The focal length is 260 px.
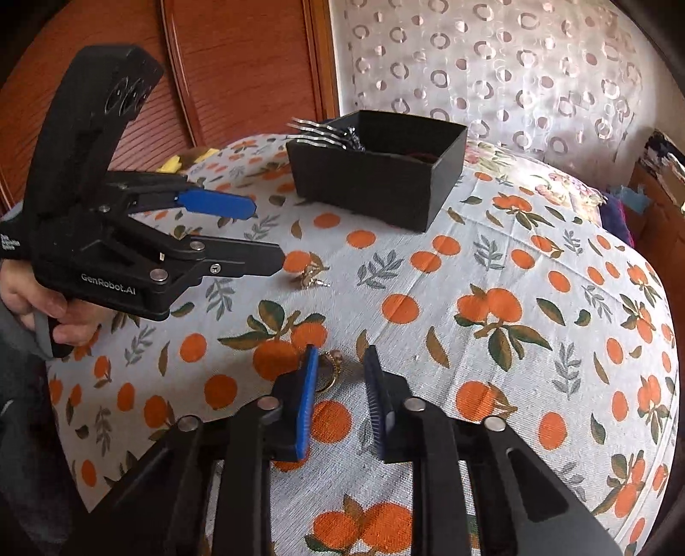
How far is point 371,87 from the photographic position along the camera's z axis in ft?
5.547

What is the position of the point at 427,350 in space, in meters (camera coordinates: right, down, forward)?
(0.045, 0.033, 0.131)

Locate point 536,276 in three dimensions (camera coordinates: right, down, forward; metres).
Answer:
(0.141, -0.009, 0.153)

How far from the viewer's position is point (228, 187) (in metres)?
0.277

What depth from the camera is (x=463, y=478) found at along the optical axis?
0.285 feet

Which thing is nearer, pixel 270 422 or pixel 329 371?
pixel 270 422

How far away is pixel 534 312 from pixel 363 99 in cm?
233.1

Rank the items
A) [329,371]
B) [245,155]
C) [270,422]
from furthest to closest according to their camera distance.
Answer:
[245,155] > [329,371] > [270,422]

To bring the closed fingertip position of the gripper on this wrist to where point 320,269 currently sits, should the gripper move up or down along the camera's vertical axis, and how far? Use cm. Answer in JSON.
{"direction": "up", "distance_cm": 4.9}

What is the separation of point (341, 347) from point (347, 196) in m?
0.123

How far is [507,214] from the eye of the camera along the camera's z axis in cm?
19.9

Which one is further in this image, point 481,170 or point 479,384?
point 481,170

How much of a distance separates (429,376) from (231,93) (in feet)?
3.594

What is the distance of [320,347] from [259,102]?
3.701 feet

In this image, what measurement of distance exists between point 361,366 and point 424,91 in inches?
84.38

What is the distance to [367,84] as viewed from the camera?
169.1 centimetres

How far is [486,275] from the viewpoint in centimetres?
15.8

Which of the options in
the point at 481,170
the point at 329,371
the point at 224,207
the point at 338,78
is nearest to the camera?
the point at 329,371

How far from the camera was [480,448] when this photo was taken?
0.060 metres

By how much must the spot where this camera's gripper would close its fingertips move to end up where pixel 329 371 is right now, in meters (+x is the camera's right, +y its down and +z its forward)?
(-0.007, 0.005, -0.001)

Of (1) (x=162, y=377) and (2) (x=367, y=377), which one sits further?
(1) (x=162, y=377)

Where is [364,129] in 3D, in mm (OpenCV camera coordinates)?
(26, -183, 263)

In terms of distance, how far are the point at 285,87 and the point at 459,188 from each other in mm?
1124

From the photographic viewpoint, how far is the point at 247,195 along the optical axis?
0.838 feet

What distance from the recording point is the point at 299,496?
0.295 ft

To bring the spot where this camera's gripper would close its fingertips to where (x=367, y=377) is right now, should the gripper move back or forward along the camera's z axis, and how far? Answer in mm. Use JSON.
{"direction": "back", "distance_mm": 26}

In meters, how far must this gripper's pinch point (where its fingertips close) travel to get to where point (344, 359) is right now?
0.004
